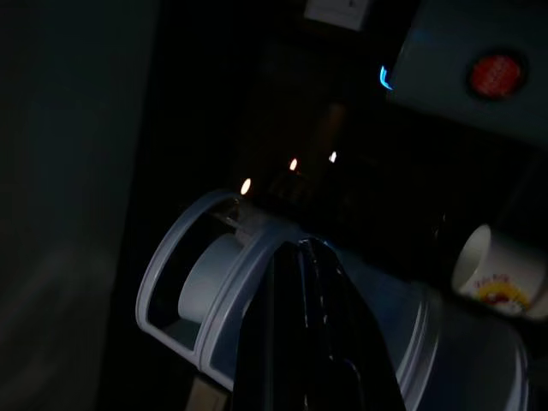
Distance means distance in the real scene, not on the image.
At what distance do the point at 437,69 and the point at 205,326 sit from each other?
0.350 m

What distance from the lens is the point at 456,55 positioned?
0.313 metres

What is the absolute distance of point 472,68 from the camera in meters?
0.312

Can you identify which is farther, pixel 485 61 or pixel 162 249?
pixel 162 249

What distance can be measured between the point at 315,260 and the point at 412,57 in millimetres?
309

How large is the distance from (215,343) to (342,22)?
0.444m

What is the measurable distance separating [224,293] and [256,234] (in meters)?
0.081

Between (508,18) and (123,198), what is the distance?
0.555m

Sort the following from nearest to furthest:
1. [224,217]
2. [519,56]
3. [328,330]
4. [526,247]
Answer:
[328,330] → [519,56] → [526,247] → [224,217]

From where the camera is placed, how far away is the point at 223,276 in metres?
0.416

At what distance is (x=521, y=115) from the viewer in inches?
12.42

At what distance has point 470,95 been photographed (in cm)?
32.2

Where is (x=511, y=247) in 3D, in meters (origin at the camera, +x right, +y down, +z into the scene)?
(0.252, 0.046, 0.373)

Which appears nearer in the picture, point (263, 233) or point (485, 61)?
point (485, 61)

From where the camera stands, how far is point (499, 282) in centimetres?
36.6

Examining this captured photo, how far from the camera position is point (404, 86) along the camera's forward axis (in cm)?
34.9

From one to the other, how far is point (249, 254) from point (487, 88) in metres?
0.292

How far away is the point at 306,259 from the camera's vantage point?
9.0 cm

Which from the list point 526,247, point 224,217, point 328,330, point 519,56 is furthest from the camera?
point 224,217

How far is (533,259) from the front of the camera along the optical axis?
36.3cm

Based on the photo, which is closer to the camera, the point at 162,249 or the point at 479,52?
the point at 479,52

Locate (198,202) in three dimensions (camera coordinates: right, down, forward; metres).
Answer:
(-0.098, -0.002, 0.435)

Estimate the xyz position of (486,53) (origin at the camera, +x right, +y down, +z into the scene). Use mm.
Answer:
(184, -132, 304)
